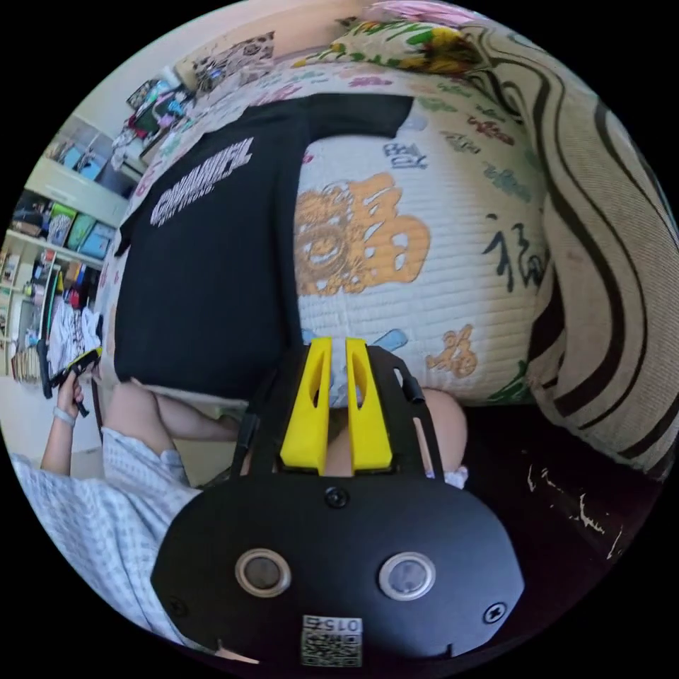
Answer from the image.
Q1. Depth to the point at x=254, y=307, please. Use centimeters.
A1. 23.8 centimeters

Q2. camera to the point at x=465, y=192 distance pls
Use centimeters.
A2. 18.7 centimeters

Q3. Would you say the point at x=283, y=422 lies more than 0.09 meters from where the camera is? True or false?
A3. false

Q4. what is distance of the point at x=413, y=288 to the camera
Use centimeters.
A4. 19.8 centimeters

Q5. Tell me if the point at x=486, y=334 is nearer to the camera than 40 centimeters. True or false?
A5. true

